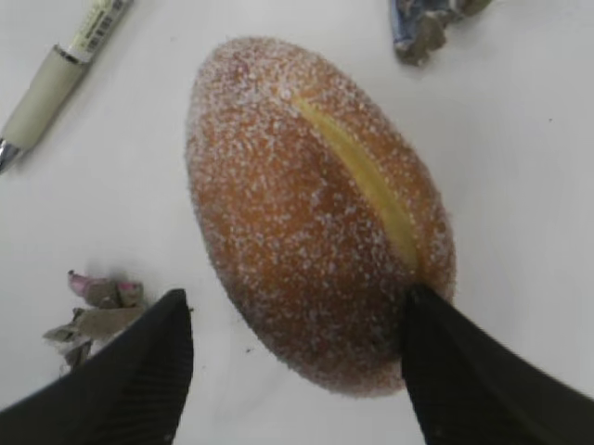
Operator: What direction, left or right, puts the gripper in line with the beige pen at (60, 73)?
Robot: Looks like left.
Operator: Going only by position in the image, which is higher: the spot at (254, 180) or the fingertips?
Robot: In the image, the spot at (254, 180) appears higher than the fingertips.
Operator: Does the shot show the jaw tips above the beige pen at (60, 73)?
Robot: No.
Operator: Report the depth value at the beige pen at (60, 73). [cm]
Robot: It's about 15.7 centimetres away.
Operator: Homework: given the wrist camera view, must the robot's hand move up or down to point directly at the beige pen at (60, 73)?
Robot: Up in the wrist-cam view.
